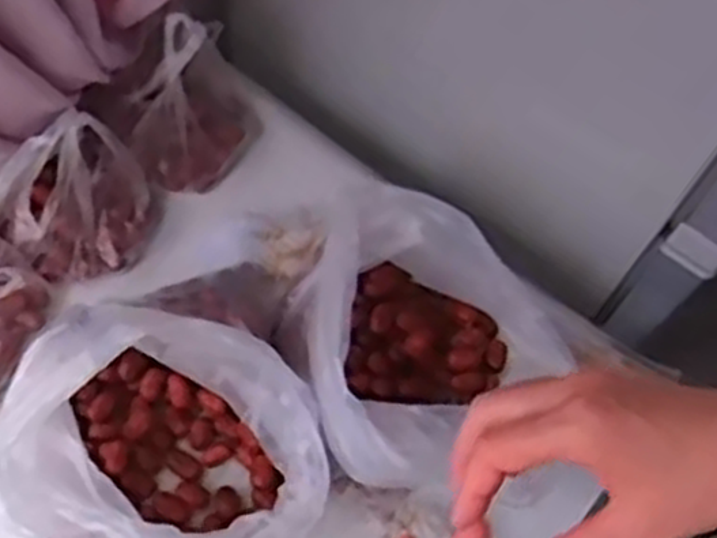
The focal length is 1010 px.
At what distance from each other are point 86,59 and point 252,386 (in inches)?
11.85

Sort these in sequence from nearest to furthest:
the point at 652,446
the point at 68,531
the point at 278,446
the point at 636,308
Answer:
the point at 652,446 < the point at 68,531 < the point at 278,446 < the point at 636,308

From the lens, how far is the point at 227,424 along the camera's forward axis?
83.3cm

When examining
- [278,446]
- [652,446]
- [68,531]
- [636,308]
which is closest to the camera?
[652,446]

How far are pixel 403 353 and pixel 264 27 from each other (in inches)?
15.92

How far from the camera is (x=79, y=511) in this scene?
0.71m

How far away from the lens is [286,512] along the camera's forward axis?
2.442ft

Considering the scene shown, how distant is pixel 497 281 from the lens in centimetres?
81.5

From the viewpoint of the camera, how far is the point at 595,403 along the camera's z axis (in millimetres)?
415

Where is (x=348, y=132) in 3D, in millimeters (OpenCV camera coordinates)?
(-11, -146, 1088)

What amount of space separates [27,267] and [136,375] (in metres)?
0.13

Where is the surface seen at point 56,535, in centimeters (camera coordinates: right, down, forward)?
(-21.8, 19.2, 72.2)

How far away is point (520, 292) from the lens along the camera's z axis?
0.82m

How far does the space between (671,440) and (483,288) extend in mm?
422

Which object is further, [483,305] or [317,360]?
[483,305]

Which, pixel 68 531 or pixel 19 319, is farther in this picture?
pixel 19 319

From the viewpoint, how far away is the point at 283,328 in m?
0.84

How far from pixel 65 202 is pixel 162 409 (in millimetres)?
191

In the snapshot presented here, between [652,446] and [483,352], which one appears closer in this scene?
[652,446]

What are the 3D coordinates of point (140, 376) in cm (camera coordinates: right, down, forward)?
(-18.2, 9.0, 83.7)

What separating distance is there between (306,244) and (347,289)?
0.15 meters

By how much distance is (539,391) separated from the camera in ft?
1.43

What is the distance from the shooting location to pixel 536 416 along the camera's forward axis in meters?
0.43
